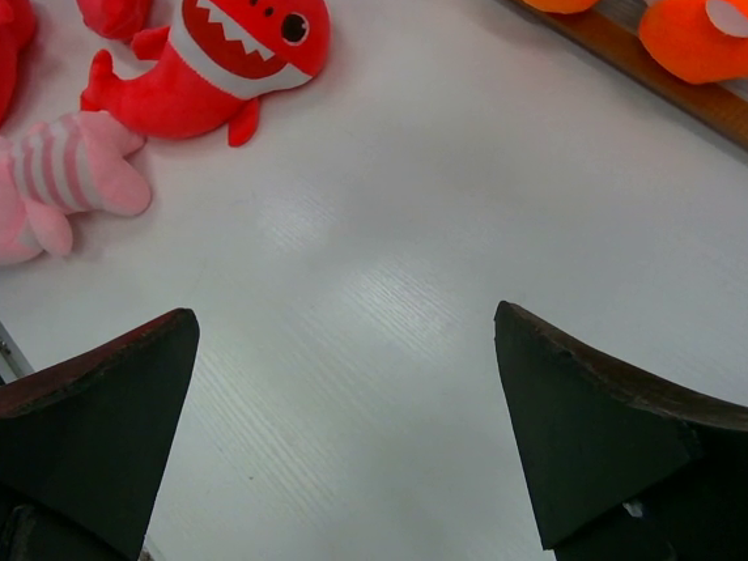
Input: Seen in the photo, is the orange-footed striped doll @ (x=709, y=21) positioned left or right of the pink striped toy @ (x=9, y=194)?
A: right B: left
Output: A: right
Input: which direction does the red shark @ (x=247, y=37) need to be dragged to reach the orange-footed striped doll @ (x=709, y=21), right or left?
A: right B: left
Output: A: right
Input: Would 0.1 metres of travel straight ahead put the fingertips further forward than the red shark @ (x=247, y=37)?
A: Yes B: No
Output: B: No
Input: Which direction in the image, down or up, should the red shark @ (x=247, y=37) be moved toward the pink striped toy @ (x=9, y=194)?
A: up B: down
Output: B: down
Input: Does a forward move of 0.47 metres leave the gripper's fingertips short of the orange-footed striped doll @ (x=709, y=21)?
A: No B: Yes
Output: A: No
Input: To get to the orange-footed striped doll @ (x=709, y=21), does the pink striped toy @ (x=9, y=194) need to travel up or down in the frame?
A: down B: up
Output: B: up
